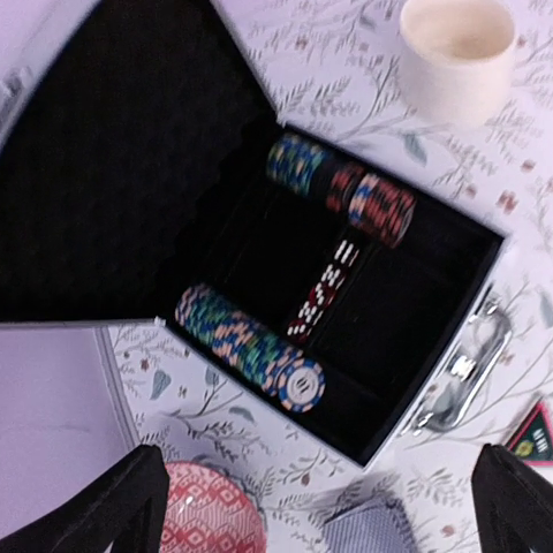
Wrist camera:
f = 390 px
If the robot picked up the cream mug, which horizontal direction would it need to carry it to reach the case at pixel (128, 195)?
left
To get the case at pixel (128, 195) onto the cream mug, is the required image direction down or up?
up
